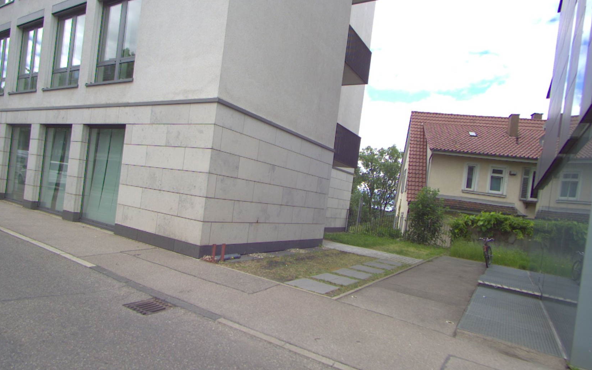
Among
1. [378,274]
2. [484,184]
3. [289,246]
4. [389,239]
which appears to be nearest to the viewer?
[378,274]

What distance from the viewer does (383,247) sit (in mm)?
14710

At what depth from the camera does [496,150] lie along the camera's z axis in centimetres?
2132

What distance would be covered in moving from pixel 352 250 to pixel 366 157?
181ft

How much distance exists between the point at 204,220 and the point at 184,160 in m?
1.44

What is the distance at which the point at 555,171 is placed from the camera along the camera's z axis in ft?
31.5

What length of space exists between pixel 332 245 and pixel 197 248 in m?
6.54

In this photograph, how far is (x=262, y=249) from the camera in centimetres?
928

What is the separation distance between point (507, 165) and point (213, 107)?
64.2 feet

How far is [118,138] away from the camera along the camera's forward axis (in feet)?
32.8

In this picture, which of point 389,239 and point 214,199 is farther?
point 389,239

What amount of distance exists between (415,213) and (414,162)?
5827mm

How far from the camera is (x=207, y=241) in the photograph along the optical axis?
7483 millimetres

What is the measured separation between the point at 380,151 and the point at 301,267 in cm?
5901

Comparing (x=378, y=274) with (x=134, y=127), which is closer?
(x=378, y=274)

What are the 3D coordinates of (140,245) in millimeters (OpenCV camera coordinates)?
(-3563, 1329, 7890)

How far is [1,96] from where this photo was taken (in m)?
13.3

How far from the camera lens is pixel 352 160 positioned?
14.4 metres

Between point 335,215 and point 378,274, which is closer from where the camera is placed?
point 378,274

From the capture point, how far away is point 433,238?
18.9m

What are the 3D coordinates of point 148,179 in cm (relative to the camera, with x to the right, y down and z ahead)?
(-356, -12, 839)

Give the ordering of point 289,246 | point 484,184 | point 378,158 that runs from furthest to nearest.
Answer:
point 378,158 → point 484,184 → point 289,246

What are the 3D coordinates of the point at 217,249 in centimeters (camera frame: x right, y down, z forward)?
(-170, 133, 747)
